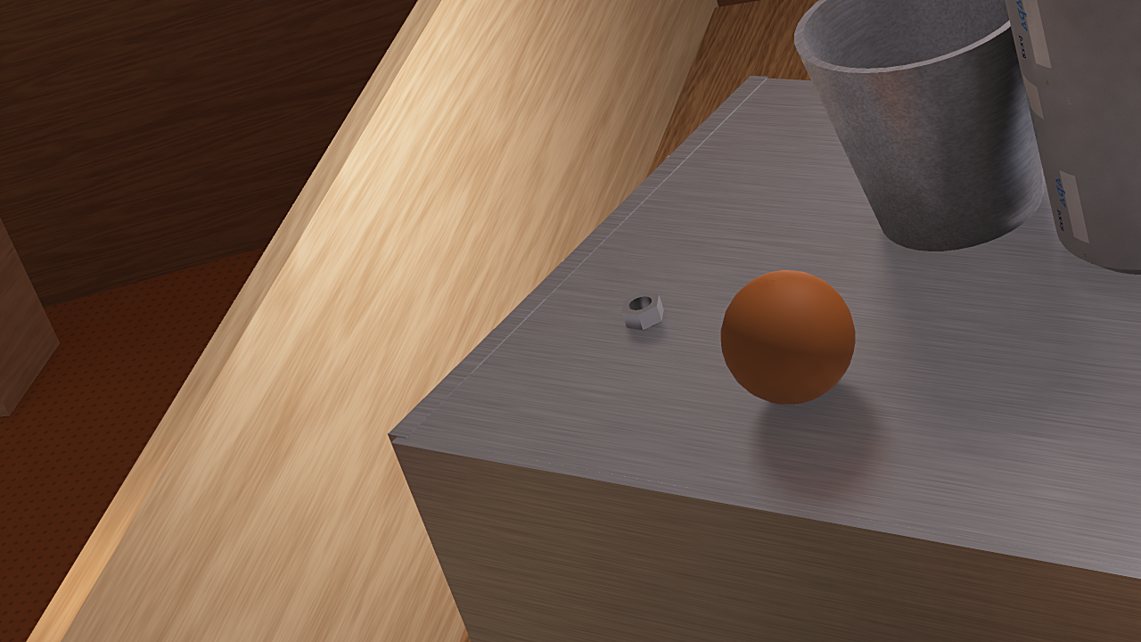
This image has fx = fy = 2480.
distance from camera to point <281, 366>? Report lengths in mm.
The distance between the lens and point <281, 366> is 1428 mm.

How far back from the lens is the cup located at <928, 118>? Report lengths in mm.
The distance from the camera to the cup located at <928, 118> is 811 mm.

camera to the ball located at <787, 337> distance pls
Report lengths in mm.
The z-distance from the camera to the ball located at <787, 337> is 770 mm.

When you look at this picture and think about how far things are from the camera, which would you say is nearer, point <714, 128> or point <114, 199>?
Of point <714, 128> and point <114, 199>, the camera is closer to point <714, 128>.

